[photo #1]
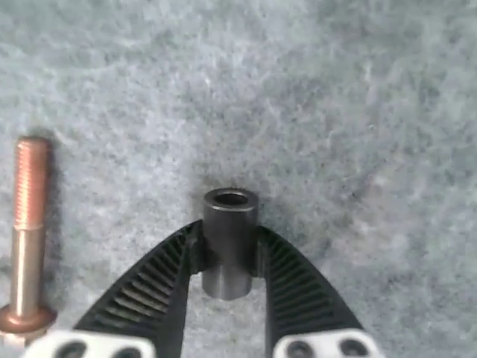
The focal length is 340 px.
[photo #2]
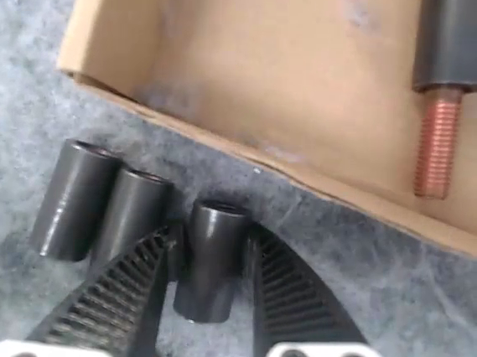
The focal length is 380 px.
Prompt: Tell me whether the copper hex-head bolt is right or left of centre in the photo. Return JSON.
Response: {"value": "right"}

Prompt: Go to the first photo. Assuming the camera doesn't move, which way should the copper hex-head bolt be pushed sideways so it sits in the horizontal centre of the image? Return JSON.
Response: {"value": "right"}

